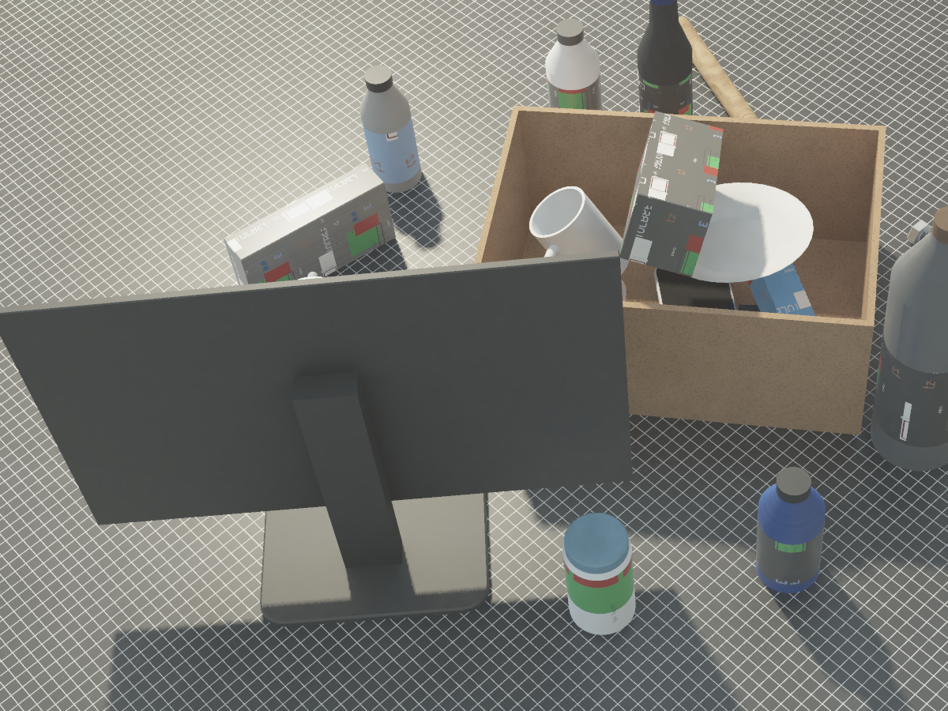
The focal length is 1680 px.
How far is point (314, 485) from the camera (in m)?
1.55
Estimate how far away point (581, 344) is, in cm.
140.3
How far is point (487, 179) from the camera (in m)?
1.94
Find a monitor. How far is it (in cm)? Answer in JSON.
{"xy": [341, 416], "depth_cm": 142.8}
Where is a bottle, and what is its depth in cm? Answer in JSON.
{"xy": [790, 532], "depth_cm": 148.5}
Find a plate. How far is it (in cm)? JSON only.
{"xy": [752, 233], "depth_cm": 168.8}
